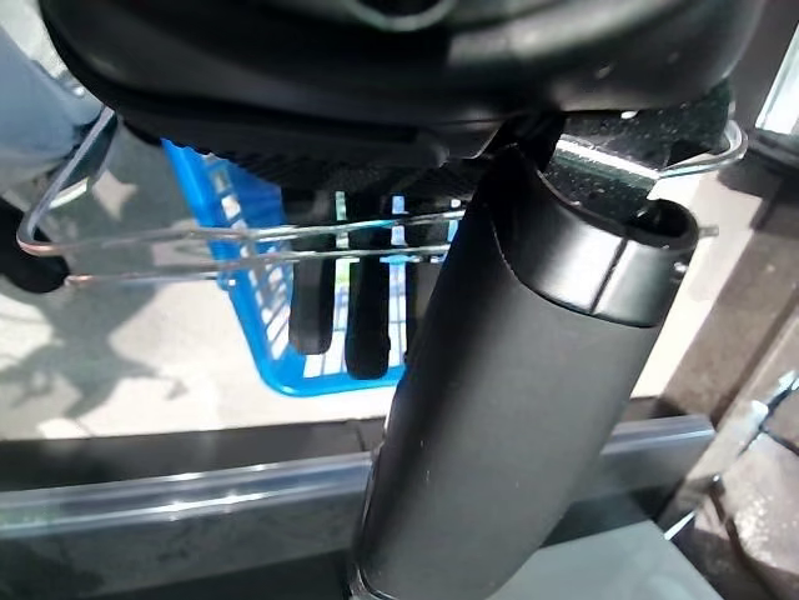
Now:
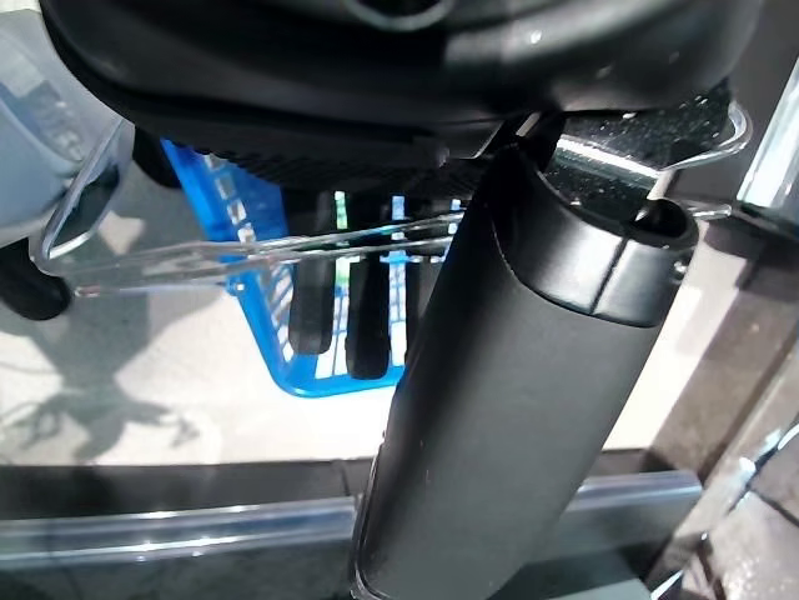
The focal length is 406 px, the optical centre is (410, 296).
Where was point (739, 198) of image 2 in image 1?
[758, 127]
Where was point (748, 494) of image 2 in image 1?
[761, 435]
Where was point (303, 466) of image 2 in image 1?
[319, 426]
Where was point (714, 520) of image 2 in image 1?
[726, 462]
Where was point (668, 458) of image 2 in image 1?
[680, 404]
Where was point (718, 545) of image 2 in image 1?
[730, 486]
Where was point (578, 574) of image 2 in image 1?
[593, 518]
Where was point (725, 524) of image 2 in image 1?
[738, 465]
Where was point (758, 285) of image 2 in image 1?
[774, 224]
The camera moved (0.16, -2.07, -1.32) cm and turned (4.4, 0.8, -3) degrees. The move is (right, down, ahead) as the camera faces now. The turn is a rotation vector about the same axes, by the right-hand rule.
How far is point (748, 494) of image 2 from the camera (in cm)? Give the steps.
Match in image 1: (761, 435)
Lens distortion: small
Corrected for the turn = (761, 435) rotated by (-4.4, -0.8, 3) degrees = (753, 488)
Shift in y = 488 − 494 = -6 px, too small to triangulate
Depth by eye ≈ 102.1 cm
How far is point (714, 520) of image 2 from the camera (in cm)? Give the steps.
Match in image 1: (726, 462)
Lens distortion: small
Corrected for the turn = (726, 462) rotated by (-4.4, -0.8, 3) degrees = (718, 514)
Shift in y = 514 − 520 = -6 px, too small to triangulate
Depth by eye ≈ 102.5 cm
